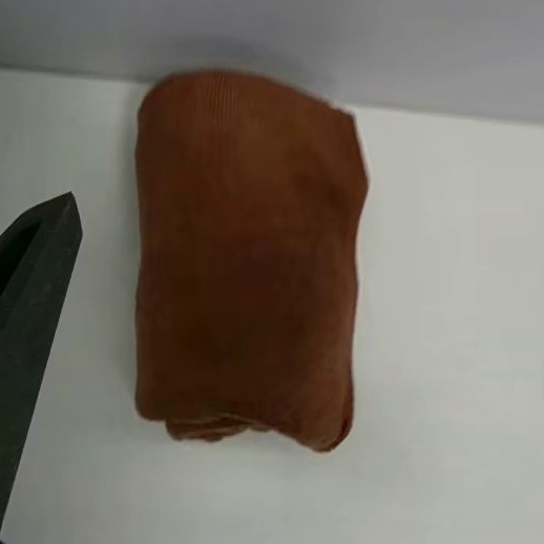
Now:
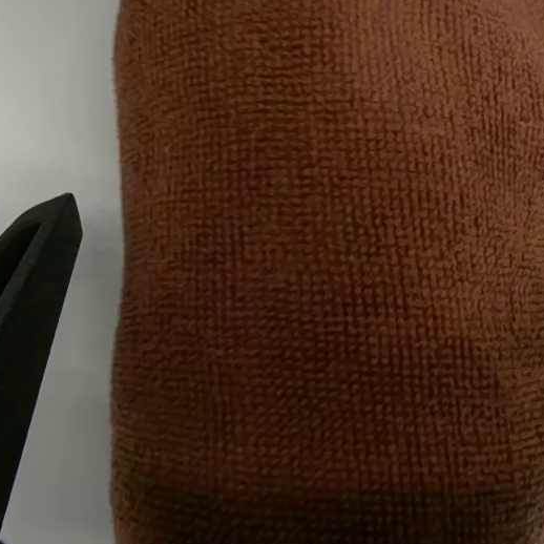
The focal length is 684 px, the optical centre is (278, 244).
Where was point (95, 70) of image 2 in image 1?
[117, 171]
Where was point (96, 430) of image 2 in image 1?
[114, 364]
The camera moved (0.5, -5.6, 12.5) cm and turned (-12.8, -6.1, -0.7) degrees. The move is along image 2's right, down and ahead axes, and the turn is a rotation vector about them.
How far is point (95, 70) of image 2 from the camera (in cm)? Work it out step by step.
Match in image 1: (117, 171)
Lens distortion: small
Without the rotation = (117, 171) rotated by (12.8, 6.1, 0.7) degrees = (188, 11)
Shift in x = 188 − 95 = 93 px
Pixels from centre = 188 − 278 = -90 px
Depth = (focal length × move right − pixels from centre × move ahead) ÷ shift = (684 × 0.5 − (-90) × 12.5) ÷ 93 = (342 − (-1125)) ÷ 93 = 1467 ÷ 93 = 15.8 cm
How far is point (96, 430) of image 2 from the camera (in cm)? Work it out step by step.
Match in image 1: (114, 364)
Lens distortion: small
Without the rotation = (114, 364) rotated by (12.8, 6.1, 0.7) degrees = (191, 208)
Shift in y = 208 − 430 = -222 px
Pixels from centre = 208 − 244 = -36 px
Depth = (focal length × move down − pixels from centre × move ahead) ÷ shift = (684 × (-5.6) − (-36) × 12.5) ÷ (-222) = (-3830.4 − (-450)) ÷ (-222) = -3380.4 ÷ (-222) = 15.2 cm
